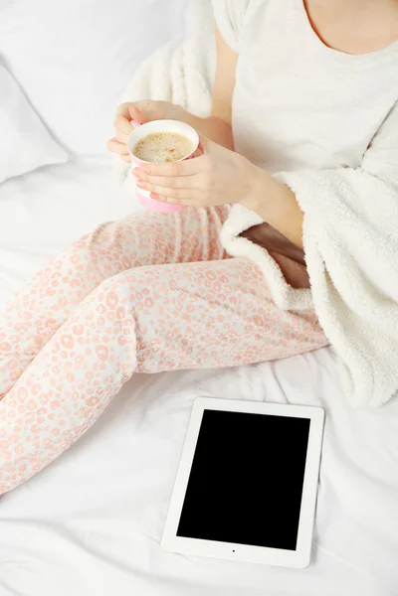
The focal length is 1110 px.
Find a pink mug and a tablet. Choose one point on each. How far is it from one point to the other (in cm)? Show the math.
Pink mug: pixel (139, 162), depth ~ 133.1 cm
Tablet: pixel (247, 482), depth ~ 143.1 cm
Difference across the image ~ 42.4 cm
Depth difference = 143.1 - 133.1 = 10.0 cm
Total distance = sqrt(difference across the image**2 + depth difference**2) = sqrt(42.4**2 + 10.0**2) = 43.6 cm
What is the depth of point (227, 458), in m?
1.460
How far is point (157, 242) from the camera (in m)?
1.556
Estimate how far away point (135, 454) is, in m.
1.476
